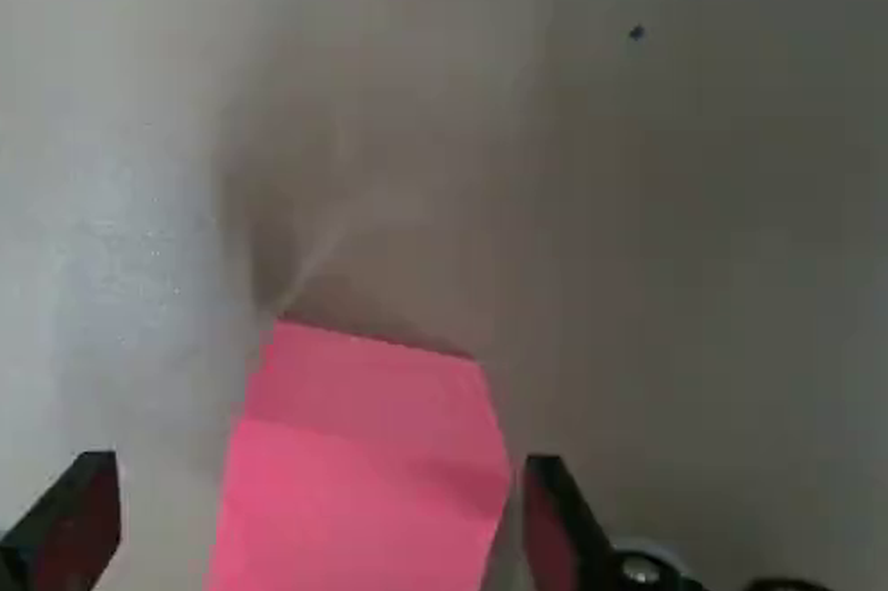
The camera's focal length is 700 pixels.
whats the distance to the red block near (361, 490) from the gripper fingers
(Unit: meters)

I'd put it at 0.018 m.

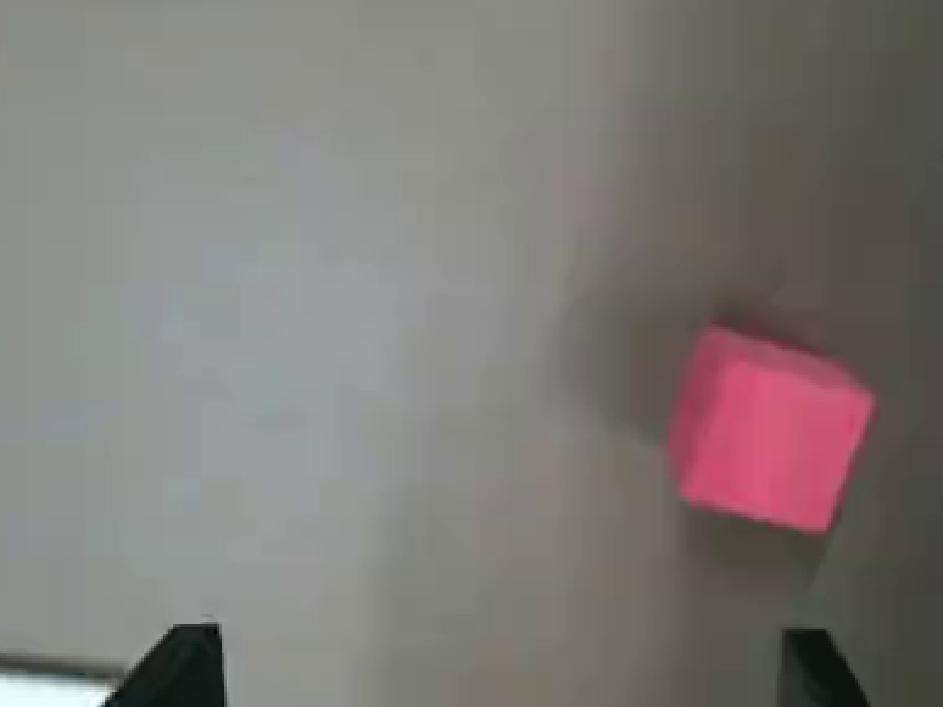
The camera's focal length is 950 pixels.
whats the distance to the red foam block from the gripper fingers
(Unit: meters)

I'd put it at 0.220 m.

